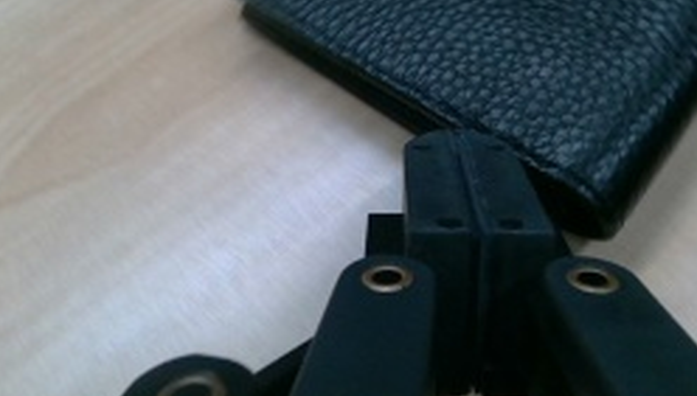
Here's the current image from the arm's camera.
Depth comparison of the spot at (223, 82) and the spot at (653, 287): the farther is the spot at (223, 82).
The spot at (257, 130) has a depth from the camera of 0.131 meters.
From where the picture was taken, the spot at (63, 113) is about 0.142 meters away.
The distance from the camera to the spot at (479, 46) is 0.117 meters.
